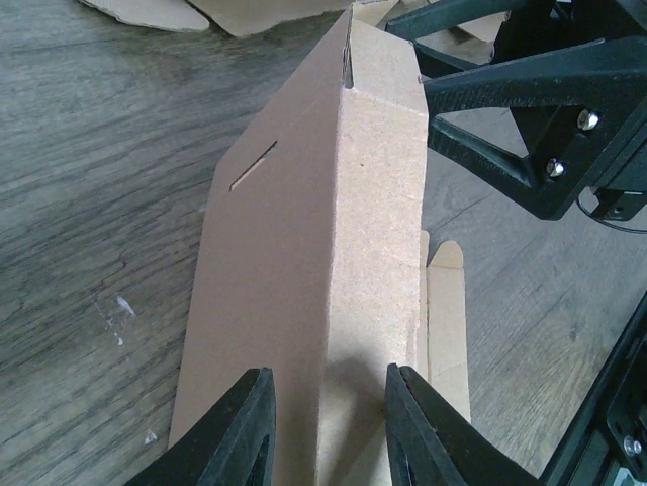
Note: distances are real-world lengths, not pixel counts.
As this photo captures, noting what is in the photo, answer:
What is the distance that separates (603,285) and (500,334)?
0.560 ft

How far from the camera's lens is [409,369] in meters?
0.089

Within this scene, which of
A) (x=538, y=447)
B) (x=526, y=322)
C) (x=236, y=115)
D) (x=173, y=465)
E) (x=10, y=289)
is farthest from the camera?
(x=526, y=322)

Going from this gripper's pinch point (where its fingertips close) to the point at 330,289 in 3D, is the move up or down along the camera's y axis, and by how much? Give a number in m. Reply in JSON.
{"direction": "up", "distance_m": 0.025}

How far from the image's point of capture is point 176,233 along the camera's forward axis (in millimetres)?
216

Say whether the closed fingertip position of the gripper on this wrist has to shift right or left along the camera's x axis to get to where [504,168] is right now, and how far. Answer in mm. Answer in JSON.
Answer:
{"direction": "right", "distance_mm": 68}

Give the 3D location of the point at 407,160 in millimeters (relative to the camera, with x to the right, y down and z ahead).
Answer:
(23, -24, 113)

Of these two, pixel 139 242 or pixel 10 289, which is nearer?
pixel 10 289

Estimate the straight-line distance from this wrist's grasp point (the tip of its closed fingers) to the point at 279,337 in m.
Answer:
0.022

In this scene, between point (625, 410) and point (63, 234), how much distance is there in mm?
445

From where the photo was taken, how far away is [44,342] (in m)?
0.177

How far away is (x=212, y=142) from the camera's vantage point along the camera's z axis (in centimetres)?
24.0

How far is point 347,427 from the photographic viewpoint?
8.7cm

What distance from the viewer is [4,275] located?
17.6 cm

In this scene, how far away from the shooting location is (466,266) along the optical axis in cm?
31.4

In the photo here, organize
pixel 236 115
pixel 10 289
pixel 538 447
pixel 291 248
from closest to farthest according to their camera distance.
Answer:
pixel 291 248 < pixel 10 289 < pixel 236 115 < pixel 538 447

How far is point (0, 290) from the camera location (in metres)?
0.174

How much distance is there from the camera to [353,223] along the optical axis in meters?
0.100

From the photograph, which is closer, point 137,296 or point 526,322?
point 137,296

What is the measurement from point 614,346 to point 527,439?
0.163 meters

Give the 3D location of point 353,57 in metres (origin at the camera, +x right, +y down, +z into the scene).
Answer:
(0.008, -0.056, 0.117)

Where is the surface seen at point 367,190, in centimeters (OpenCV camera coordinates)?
(1.0, -1.5, 10.5)

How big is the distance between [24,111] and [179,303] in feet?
0.403

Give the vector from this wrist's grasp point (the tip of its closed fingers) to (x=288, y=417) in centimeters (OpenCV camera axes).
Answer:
(-1.0, 0.7, 0.1)

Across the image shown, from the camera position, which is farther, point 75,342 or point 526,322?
point 526,322

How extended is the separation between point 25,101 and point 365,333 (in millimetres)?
213

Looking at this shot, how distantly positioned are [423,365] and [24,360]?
222 millimetres
